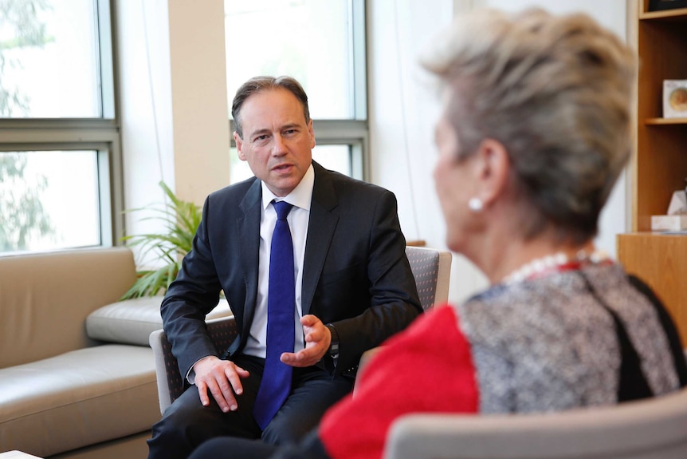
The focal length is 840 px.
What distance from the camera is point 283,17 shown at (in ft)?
16.5

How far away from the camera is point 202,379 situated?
211cm

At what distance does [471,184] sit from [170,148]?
322 centimetres

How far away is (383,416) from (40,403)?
2131 mm

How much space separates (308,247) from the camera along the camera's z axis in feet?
7.38

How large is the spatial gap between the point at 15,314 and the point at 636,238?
2.58 metres

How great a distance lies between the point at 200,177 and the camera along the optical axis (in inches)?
165

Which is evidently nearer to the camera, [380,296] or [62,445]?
[380,296]

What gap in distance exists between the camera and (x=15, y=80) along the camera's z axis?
397 centimetres

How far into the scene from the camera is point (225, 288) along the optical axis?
2.35m

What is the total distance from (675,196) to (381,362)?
303 centimetres

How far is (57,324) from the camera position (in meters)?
3.54

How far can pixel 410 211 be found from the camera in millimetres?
5266

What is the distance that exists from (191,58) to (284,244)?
2.14 m

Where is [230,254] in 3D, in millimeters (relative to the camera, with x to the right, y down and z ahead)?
(-316, 69, 2346)

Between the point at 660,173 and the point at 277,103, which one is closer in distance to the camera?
the point at 277,103

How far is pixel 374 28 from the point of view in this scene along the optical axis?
5.34 metres

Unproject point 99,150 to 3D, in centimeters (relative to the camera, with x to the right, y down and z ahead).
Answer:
(-125, -41, 429)

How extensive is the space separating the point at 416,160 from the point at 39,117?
225 centimetres

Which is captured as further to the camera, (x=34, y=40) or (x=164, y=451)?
(x=34, y=40)

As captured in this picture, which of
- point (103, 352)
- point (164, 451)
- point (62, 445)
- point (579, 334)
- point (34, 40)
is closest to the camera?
point (579, 334)

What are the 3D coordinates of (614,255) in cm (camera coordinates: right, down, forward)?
(138, 13, 427)

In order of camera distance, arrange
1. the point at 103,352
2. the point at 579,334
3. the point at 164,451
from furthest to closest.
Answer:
1. the point at 103,352
2. the point at 164,451
3. the point at 579,334
